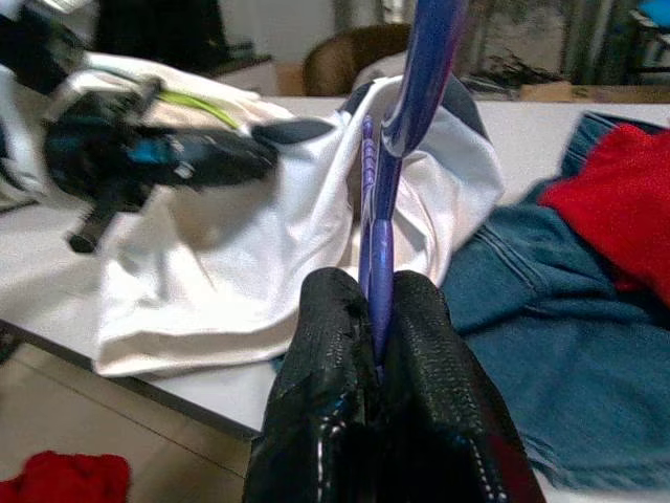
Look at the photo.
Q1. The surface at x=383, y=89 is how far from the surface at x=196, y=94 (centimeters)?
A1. 46.6

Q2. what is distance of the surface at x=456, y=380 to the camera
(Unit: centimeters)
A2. 6.0

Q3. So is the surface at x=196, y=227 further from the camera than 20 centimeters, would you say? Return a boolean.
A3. true

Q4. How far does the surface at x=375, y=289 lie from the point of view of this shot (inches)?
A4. 3.3

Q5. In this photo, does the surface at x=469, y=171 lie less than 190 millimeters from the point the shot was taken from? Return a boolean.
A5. false

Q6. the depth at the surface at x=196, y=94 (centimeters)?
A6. 60.5

